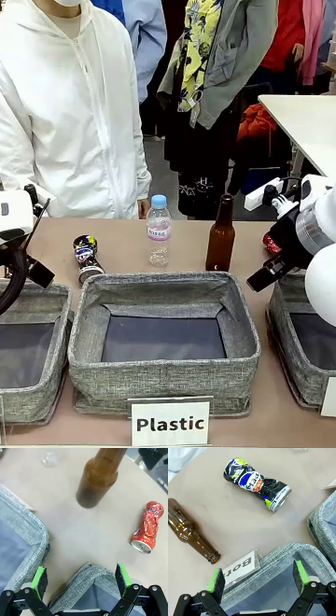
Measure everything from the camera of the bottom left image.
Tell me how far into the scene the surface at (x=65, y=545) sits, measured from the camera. Maybe 25.9 cm.
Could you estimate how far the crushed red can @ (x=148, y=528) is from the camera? I'd say 26.0 cm.
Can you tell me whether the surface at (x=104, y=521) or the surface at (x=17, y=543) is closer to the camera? Going with the surface at (x=17, y=543).
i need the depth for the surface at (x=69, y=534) The camera is 26.4 cm from the surface at (x=69, y=534).
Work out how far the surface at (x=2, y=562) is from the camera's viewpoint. It's about 22.2 cm away.
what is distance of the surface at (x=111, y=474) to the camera It's 16.6 cm away.
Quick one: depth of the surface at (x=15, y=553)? 23.1 cm from the camera.
